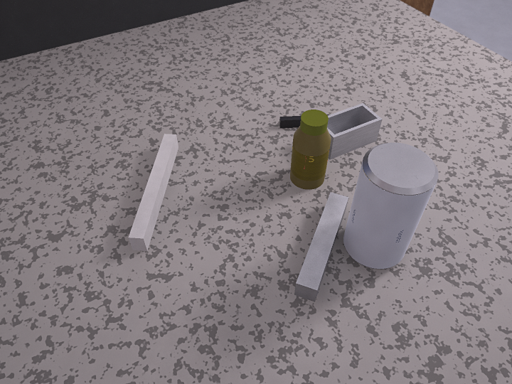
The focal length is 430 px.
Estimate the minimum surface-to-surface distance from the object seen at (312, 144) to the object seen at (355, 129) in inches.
approx. 1 inch
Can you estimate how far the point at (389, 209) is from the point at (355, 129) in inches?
approx. 8 inches
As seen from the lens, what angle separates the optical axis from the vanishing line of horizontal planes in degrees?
approx. 47°
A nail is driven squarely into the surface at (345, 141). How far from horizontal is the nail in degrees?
approx. 0°
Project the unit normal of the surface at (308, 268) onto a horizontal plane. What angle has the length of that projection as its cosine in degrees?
approx. 90°
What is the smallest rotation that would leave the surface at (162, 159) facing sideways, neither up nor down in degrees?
approx. 90°
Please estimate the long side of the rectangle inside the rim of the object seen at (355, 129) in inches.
approx. 3 inches
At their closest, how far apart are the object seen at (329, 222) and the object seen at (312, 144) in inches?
approx. 1 inch
